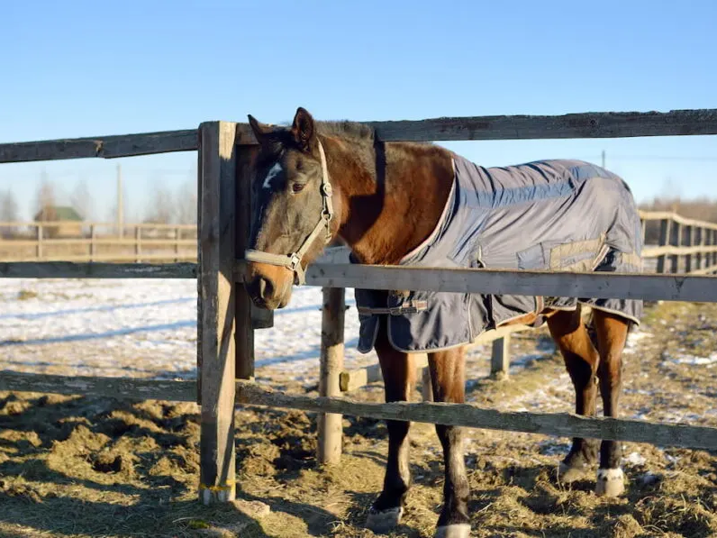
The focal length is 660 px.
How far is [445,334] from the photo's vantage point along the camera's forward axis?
308 cm

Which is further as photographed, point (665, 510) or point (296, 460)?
point (296, 460)

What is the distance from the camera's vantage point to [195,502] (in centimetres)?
334

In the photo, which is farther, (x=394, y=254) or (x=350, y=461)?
(x=350, y=461)

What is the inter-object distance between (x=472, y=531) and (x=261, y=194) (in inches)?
75.4

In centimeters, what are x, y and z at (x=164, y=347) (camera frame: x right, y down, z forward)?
(-244, 98, 819)

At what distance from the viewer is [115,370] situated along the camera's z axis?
6.88 m

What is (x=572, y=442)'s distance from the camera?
4272 millimetres

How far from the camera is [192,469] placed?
399cm

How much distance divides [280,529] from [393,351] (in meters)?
1.03

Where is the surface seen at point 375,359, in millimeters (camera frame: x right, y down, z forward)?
(182, 987, 7197)

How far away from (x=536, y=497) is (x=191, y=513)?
1.85m

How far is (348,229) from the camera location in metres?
3.24

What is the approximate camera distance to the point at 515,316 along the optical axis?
3459mm

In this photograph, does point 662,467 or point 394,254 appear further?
point 662,467

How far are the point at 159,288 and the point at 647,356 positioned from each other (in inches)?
418

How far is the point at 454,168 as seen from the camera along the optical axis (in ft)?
11.0

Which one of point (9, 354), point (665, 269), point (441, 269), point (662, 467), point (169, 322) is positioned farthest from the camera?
point (665, 269)

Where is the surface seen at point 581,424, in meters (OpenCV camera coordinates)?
(0.90, 0.63, 2.67)

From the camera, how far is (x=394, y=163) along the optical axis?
3258 mm

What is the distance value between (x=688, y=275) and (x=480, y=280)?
77cm

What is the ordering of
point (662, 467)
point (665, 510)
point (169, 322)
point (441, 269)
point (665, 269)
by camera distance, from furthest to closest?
point (665, 269)
point (169, 322)
point (662, 467)
point (665, 510)
point (441, 269)

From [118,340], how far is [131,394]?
18.5ft
